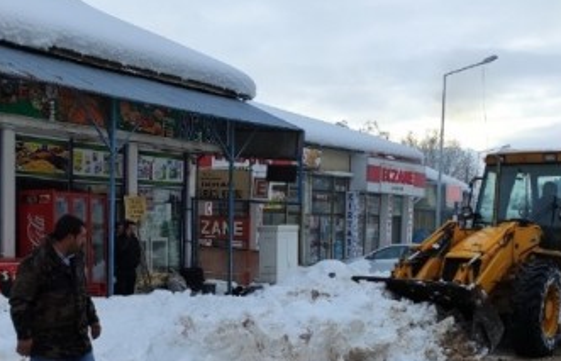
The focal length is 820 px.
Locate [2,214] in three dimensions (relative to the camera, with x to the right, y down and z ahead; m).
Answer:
(-4.79, 0.57, 13.69)

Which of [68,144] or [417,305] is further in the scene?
[68,144]

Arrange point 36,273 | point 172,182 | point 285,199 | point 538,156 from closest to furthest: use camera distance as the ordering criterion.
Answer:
point 36,273, point 538,156, point 172,182, point 285,199

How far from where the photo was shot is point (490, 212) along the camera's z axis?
41.4 feet

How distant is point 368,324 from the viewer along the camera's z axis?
10.3 meters

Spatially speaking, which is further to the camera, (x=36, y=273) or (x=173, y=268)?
(x=173, y=268)

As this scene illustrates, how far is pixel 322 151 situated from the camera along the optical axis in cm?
2791

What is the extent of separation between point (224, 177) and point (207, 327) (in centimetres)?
1150

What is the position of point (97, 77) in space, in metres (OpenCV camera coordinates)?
(-2.98, -1.68, 13.20)

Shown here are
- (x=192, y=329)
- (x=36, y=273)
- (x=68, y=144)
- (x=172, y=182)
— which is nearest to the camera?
(x=36, y=273)

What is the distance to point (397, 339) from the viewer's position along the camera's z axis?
1007 centimetres

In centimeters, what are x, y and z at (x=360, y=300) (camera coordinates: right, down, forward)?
(103, 158, 1077)

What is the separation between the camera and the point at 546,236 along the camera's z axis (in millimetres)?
12208

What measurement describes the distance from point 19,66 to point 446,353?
683 cm

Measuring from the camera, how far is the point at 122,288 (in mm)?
14757

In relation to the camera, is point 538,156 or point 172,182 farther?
point 172,182

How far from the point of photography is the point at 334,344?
9.81 m

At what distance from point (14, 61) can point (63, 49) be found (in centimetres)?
208

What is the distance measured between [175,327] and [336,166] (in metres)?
19.9

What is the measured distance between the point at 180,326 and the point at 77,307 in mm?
3536

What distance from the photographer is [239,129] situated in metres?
18.3

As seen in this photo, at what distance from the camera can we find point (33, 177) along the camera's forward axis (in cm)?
1451

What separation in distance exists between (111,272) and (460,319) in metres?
6.35
